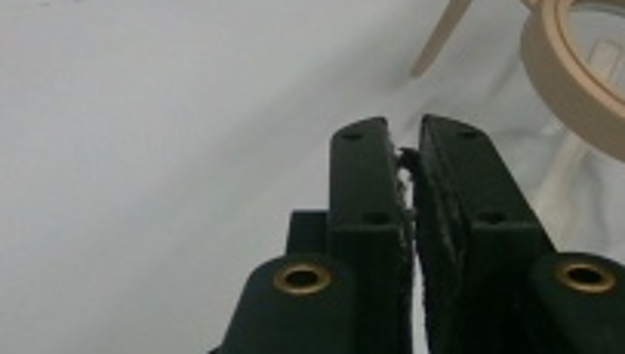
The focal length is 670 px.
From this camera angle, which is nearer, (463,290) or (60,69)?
(463,290)

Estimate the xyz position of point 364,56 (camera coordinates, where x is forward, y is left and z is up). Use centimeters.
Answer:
(31.5, -2.5, 5.6)

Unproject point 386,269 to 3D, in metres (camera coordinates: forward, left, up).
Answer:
(0.083, -0.009, -0.012)

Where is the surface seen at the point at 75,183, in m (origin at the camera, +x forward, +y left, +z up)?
(0.246, 0.085, -0.002)

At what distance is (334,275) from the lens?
76 millimetres

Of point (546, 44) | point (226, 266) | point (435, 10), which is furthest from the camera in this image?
point (435, 10)

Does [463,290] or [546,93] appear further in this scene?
[546,93]

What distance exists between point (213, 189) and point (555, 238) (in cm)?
14.4

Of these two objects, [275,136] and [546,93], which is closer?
[546,93]

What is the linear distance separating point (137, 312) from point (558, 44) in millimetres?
160

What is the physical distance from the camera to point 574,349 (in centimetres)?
6.2

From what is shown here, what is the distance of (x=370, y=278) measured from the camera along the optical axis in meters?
0.08

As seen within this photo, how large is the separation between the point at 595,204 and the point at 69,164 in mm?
221

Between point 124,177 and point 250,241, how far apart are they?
2.06 inches

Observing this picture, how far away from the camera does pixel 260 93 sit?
0.944 ft

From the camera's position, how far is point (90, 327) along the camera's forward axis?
217 millimetres

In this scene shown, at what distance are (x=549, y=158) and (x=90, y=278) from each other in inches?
7.98

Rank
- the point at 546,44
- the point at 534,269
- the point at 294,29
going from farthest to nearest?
the point at 294,29, the point at 546,44, the point at 534,269

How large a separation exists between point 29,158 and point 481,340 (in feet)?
0.68

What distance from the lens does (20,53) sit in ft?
0.90

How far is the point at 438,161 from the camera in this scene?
0.327ft

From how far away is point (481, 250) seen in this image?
0.08 meters

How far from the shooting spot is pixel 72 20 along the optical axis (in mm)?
289
